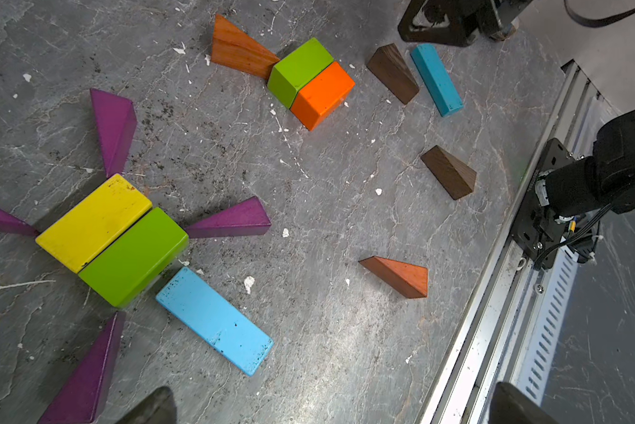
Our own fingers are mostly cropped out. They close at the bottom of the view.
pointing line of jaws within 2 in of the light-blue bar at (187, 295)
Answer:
no
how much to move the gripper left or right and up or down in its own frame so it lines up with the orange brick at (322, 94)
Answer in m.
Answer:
0.009 m to the left and 0.058 m up
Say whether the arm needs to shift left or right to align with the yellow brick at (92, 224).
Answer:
left
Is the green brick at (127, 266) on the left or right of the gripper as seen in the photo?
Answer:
left
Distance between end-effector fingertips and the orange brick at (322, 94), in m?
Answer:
0.265 m
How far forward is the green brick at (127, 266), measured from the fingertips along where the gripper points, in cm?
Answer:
10.9 cm
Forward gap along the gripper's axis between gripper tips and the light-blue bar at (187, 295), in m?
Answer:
0.119 m
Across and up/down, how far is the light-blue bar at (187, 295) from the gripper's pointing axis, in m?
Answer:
0.103 m to the left and 0.054 m down
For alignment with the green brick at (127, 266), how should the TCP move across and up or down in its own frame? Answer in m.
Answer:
0.131 m to the left and 0.024 m down
